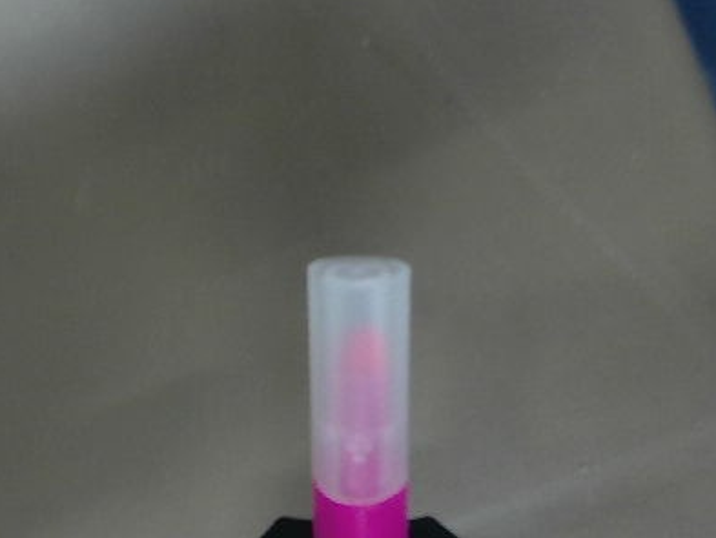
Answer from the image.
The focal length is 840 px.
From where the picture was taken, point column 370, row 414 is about 14 cm away.
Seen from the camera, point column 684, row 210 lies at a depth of 19 cm.
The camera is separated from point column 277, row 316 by 19 cm.
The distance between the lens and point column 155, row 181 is 18 cm.
